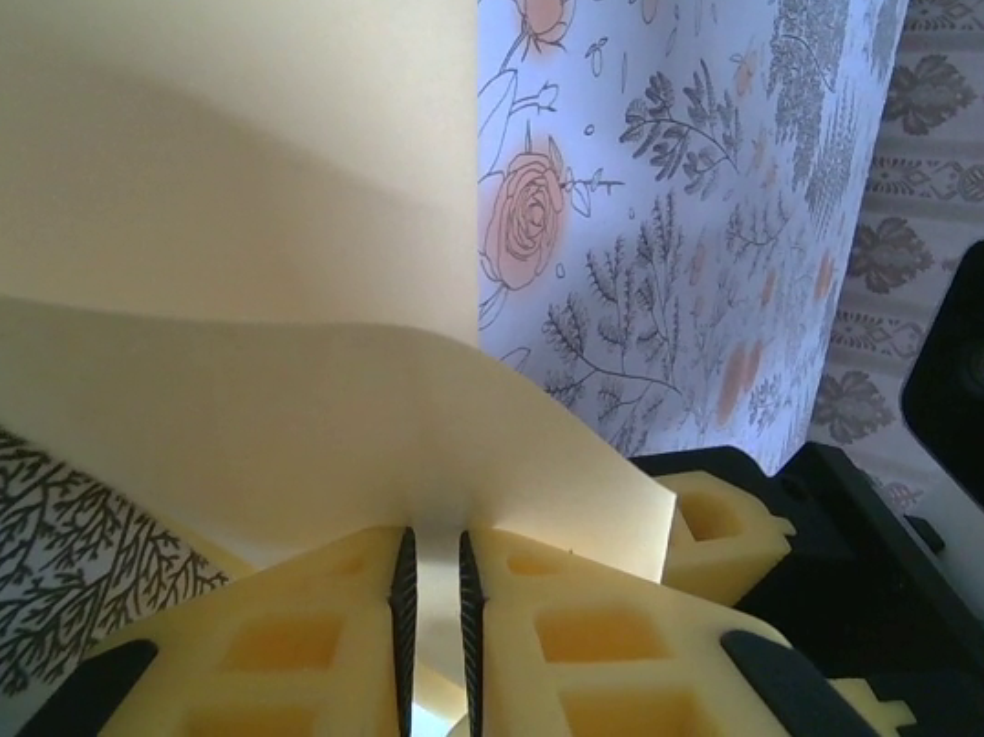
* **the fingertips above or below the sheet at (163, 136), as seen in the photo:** below
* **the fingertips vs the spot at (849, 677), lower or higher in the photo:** higher
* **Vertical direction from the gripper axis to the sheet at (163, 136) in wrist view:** up
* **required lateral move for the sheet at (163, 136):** left
